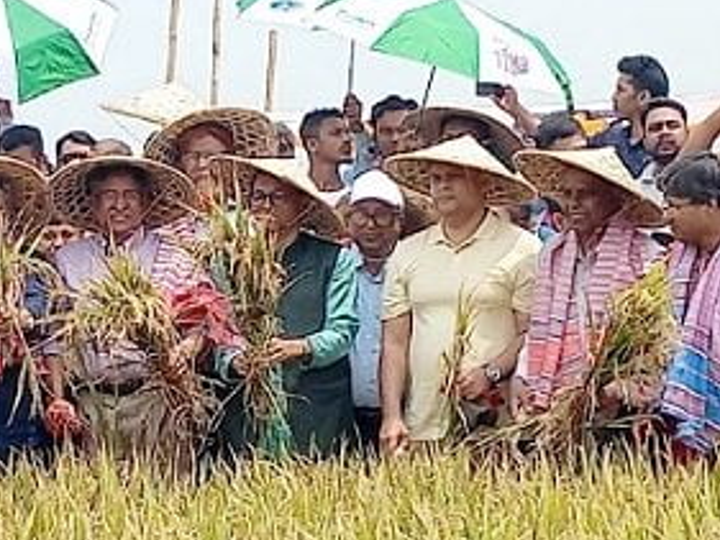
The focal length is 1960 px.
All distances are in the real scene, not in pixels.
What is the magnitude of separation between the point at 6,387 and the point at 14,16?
262 cm

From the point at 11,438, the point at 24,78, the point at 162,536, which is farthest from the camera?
the point at 24,78

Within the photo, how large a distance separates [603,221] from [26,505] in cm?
166

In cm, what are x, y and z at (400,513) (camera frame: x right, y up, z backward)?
(10, -58, -471)

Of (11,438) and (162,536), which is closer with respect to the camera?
(162,536)

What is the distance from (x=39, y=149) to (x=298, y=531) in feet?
9.41

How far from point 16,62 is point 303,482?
3140 mm

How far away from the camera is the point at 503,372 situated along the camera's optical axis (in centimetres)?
522

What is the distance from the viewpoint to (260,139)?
5.68 metres

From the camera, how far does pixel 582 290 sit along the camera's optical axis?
16.4 feet

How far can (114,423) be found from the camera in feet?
17.2

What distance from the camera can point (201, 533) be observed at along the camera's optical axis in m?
4.54

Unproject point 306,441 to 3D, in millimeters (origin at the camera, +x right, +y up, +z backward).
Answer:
(-148, -470, -5387)

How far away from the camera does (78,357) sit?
520cm

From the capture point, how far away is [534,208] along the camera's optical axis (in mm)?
6212

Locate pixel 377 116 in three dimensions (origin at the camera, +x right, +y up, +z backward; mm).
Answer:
(62, 547, -7031)

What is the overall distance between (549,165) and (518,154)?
0.11 m

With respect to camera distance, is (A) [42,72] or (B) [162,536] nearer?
(B) [162,536]

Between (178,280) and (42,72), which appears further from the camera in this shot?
(42,72)

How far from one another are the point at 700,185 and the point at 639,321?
36cm

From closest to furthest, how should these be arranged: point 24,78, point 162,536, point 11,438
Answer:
point 162,536 → point 11,438 → point 24,78

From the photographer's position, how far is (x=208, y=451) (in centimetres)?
531

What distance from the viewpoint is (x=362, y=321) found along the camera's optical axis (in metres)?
5.57
